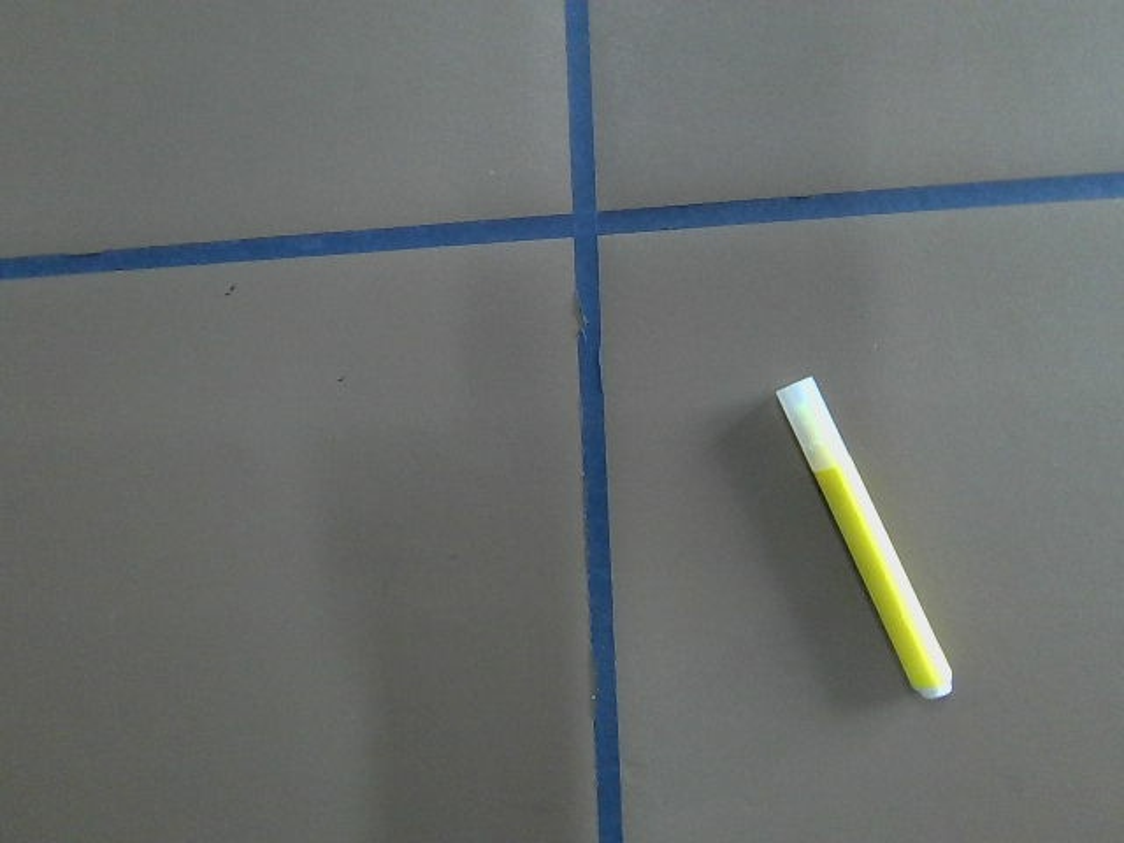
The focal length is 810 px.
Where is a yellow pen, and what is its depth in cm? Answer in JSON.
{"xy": [864, 540], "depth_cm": 31.6}
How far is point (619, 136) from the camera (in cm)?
34.3
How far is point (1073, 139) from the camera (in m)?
0.323
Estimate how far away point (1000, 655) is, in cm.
32.0
